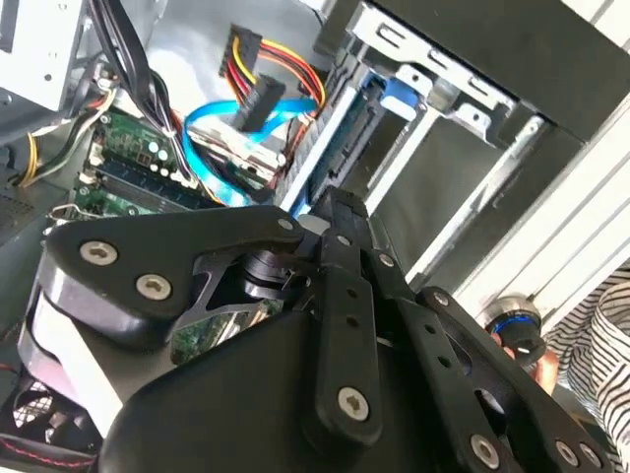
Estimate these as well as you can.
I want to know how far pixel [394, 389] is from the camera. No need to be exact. 3 in
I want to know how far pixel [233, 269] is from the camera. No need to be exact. 4 in
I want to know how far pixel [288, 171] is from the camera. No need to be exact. 11 in
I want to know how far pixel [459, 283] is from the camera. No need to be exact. 8 in
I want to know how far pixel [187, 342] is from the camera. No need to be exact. 17 in
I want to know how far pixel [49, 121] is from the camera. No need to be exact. 9 in
